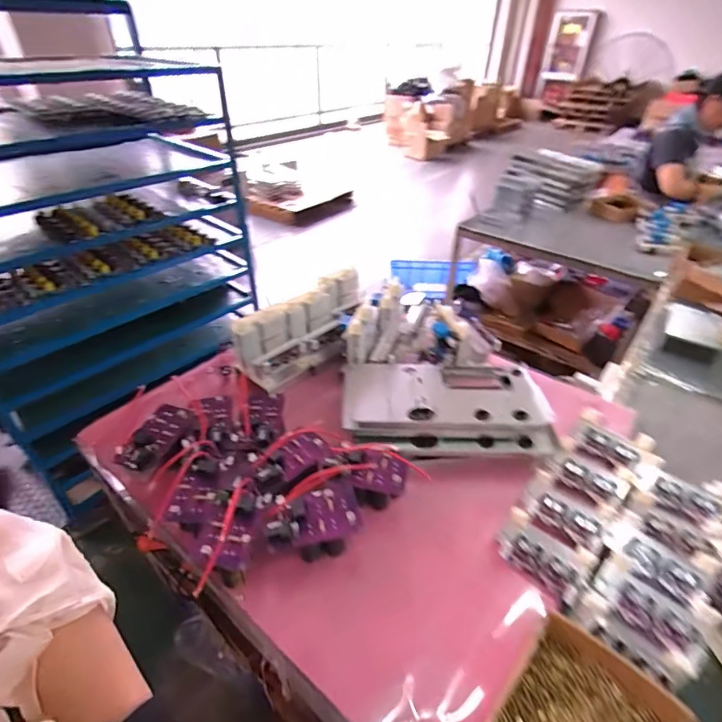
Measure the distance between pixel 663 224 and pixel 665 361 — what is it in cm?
100.9

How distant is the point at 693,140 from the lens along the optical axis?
2072 mm

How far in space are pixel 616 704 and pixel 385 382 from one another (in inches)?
21.24

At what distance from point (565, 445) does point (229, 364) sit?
72.9cm

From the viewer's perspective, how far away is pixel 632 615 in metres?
0.541

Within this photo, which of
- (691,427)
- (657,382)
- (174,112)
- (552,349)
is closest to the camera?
(691,427)

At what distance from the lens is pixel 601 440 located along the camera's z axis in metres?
0.805

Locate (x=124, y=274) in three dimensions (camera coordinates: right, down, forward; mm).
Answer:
(-690, -254, 1236)

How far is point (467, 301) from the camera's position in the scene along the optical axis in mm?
1936

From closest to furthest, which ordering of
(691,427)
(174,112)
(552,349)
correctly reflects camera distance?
(691,427)
(174,112)
(552,349)

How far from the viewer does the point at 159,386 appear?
2.995 feet

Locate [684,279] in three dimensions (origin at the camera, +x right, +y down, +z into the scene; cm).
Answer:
(99.0, -25.0, 129.5)

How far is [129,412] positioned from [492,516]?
73.0 cm

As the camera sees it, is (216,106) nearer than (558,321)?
Yes

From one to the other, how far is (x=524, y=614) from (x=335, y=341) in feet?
2.123

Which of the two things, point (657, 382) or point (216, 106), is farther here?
point (216, 106)

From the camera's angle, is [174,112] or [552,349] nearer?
[174,112]

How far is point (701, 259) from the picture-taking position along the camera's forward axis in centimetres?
140.2

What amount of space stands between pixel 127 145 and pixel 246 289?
0.607 metres

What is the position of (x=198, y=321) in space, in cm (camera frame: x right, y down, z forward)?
(-55.7, -13.4, 144.8)

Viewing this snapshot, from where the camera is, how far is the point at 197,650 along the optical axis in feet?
3.298

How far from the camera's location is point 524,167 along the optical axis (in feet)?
6.429

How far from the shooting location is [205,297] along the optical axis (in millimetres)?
1592
